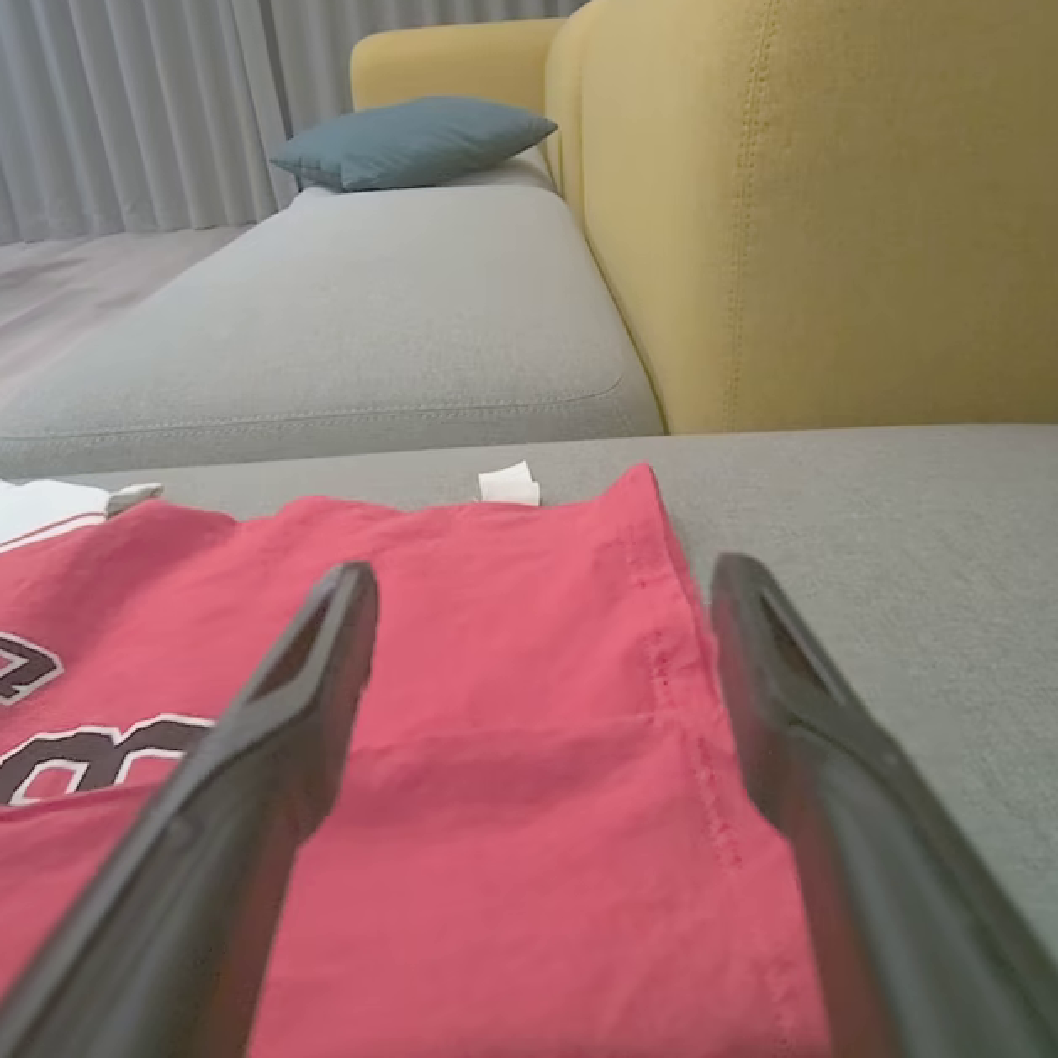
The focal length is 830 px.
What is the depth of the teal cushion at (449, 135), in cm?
171.7
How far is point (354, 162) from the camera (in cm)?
156.9
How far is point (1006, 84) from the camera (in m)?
0.47
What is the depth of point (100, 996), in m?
0.06
